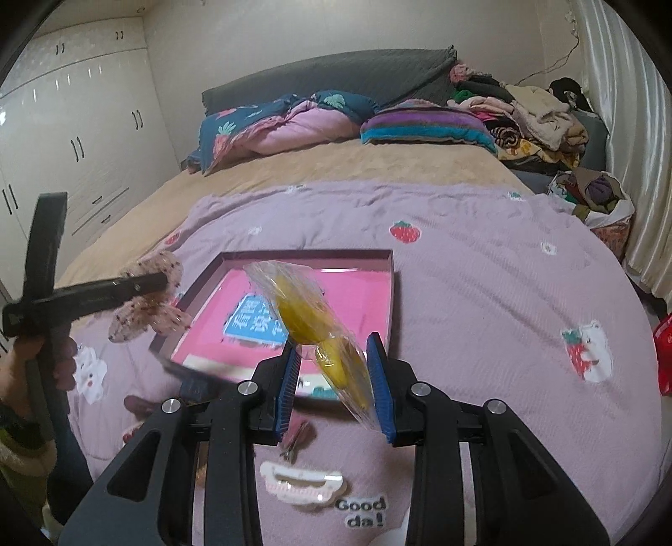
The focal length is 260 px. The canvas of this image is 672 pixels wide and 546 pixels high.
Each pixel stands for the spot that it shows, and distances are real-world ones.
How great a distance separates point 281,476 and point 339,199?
55.3 cm

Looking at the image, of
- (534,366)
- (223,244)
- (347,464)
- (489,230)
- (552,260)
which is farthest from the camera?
(223,244)

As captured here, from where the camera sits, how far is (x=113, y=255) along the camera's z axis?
0.692 metres

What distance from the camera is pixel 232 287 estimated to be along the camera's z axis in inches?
16.27

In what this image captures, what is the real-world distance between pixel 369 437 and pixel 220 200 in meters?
0.740

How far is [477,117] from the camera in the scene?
0.926 m

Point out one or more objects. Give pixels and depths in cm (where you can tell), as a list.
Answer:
- small dark clip (296, 439): 20.4 cm
- white-and-pink hair clip (303, 483): 16.6 cm
- clear wrapper (311, 319)

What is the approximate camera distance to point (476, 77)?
1.189 meters

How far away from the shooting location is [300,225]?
525 millimetres

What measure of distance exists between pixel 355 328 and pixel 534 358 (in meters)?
0.225

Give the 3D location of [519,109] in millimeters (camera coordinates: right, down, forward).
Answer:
(1135, -1020, 1011)

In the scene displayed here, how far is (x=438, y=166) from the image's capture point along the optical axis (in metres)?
0.734

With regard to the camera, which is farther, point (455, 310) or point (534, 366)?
point (455, 310)

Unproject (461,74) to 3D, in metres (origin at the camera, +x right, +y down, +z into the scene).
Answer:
(0.905, -1.424, 1.229)

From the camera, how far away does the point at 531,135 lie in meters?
1.015

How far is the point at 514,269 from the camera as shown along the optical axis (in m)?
0.323

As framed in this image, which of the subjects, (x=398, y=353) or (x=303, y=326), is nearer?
(x=303, y=326)

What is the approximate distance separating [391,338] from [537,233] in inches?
14.71
